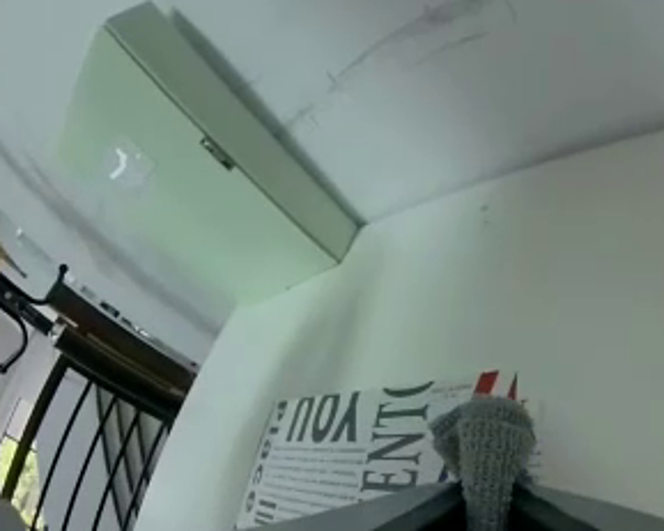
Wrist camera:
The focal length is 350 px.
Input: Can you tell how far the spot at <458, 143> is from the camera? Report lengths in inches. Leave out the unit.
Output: 11.3
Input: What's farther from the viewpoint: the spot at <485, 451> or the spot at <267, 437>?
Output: spot at <267, 437>
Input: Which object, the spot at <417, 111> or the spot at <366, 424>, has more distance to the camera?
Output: spot at <417, 111>
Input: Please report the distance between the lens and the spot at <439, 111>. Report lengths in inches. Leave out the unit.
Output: 10.8
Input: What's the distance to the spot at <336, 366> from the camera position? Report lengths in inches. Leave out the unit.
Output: 10.9
